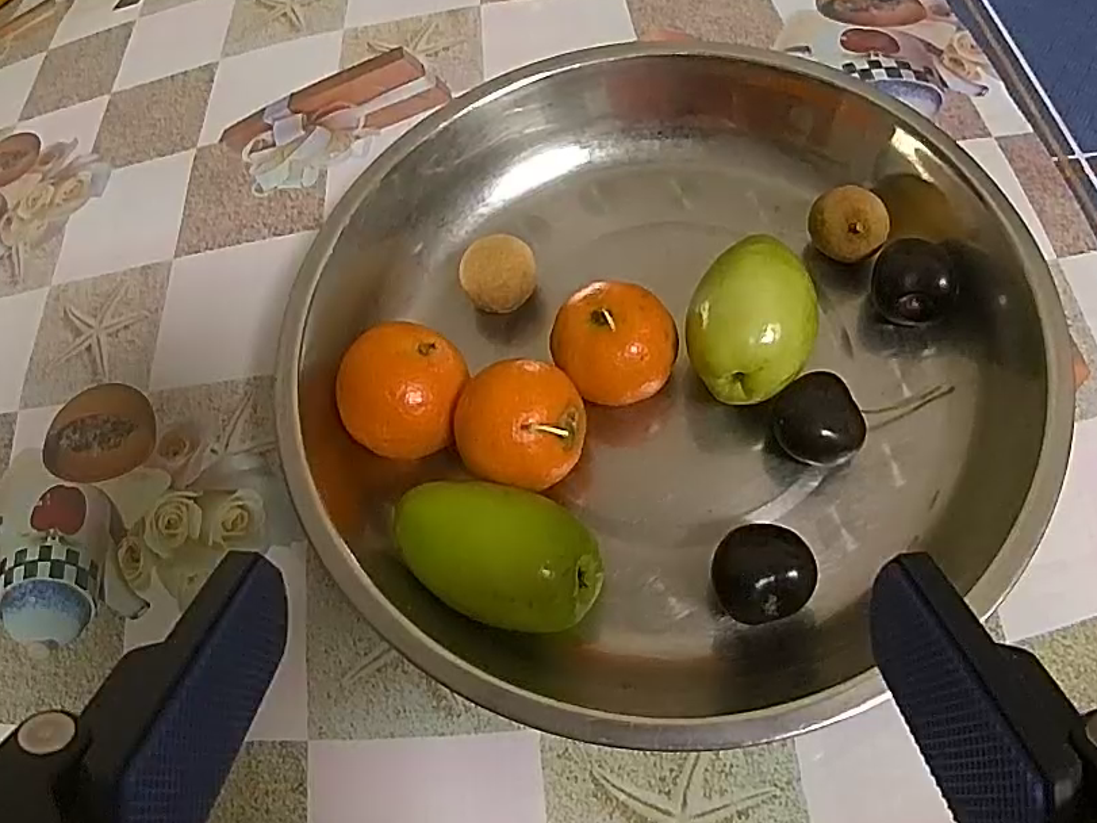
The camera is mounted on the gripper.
Question: If I'm setting the steel bowl at column 632, row 163 down, will it need less room than the green fruit at column 497, row 554?
Options: yes | no
Answer: no

Question: Which way should a wrist camera swing, right or left, to re-center its view from the dark fruit at column 760, row 566 to the green fruit at column 497, row 554?
Options: left | right
Answer: left

Question: If a person described the dark fruit at column 760, row 566 as being to the left of the green fruit at column 497, row 554 here, did they get it right?
Options: yes | no
Answer: no

Question: For a close-range photo scan at the same distance, which of the steel bowl at column 632, row 163 or the green fruit at column 497, row 554 would take fewer shots to cover completely?
Options: the steel bowl | the green fruit
Answer: the green fruit

